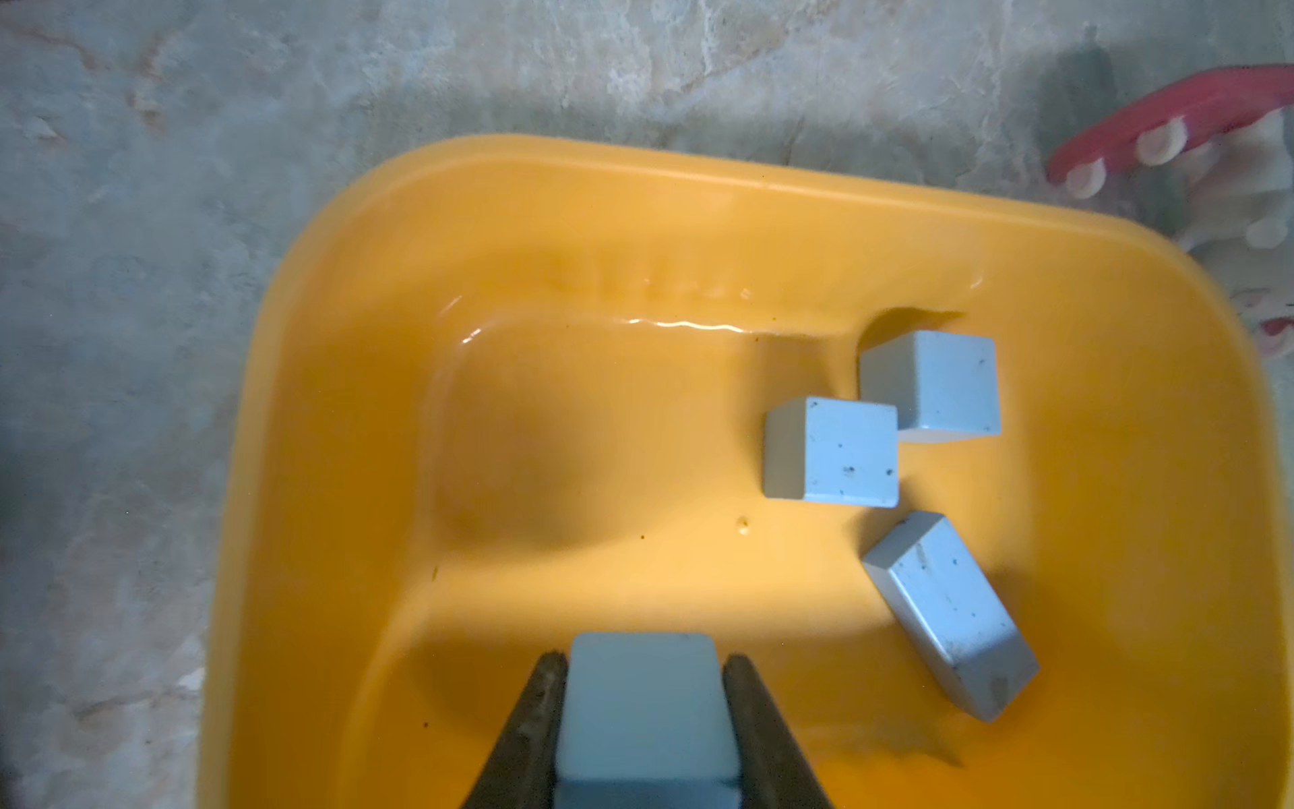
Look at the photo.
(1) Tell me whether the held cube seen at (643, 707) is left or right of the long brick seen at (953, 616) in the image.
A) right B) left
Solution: B) left
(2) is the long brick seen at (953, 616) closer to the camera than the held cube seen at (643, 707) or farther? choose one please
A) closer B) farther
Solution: B) farther
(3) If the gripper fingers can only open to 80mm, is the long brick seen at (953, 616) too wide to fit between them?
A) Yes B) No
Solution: B) No
